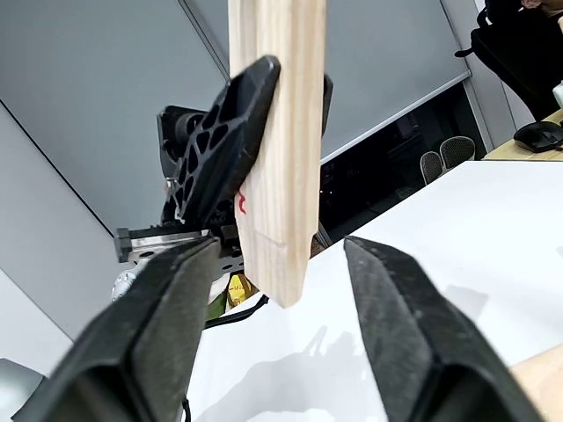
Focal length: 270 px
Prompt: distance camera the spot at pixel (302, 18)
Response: Around 7.6 cm.

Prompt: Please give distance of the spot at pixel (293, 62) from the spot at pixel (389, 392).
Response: Roughly 9.4 cm in a straight line.

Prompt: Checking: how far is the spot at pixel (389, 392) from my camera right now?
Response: I'd estimate 6.8 cm.

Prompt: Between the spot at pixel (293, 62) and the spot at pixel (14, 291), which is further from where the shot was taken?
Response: The spot at pixel (14, 291) is farther.

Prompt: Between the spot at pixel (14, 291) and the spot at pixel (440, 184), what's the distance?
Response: Roughly 127.7 cm in a straight line.

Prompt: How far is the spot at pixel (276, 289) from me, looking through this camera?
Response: About 10.4 cm.

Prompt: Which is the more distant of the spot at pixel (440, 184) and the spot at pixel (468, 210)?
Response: Farther: the spot at pixel (440, 184)

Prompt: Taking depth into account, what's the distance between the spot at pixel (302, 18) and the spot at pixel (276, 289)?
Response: About 8.9 cm.

